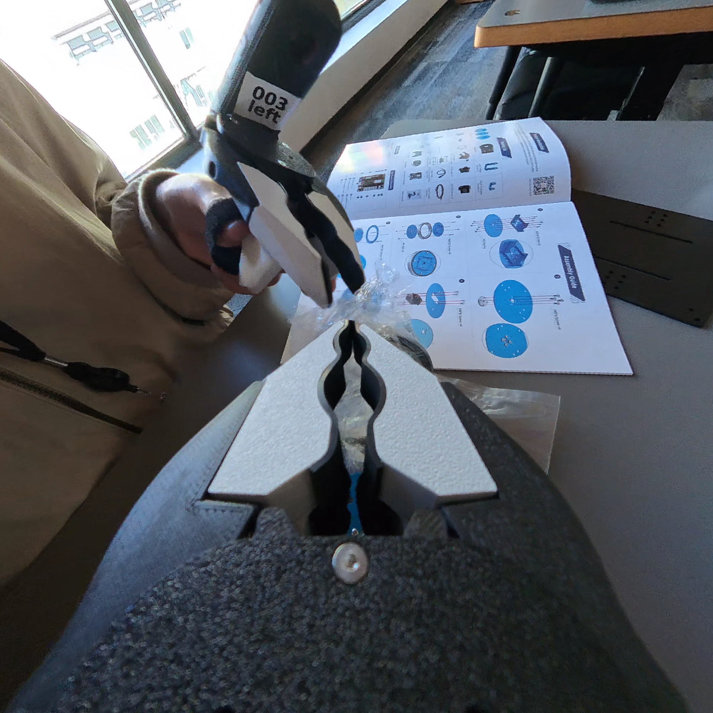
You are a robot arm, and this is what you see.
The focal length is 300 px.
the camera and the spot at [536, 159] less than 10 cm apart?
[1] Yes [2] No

2

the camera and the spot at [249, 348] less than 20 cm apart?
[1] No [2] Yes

1

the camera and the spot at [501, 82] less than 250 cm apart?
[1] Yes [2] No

1

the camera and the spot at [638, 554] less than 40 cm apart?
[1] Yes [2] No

1

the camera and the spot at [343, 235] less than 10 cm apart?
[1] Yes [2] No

2

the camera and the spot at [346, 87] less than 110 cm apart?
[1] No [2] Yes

1

